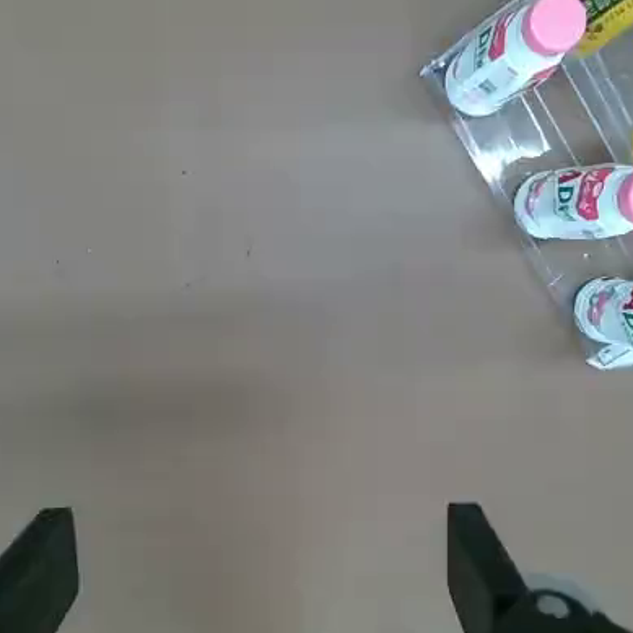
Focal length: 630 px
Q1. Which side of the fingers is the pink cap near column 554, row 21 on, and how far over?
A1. 17.8cm right

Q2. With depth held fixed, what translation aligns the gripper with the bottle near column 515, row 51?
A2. 16.1cm right and 19.1cm up

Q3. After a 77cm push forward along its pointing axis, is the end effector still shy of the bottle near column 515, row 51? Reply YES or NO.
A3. NO

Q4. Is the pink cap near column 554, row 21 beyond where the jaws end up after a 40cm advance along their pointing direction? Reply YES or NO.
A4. NO

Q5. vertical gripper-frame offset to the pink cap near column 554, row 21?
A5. 20.3cm up

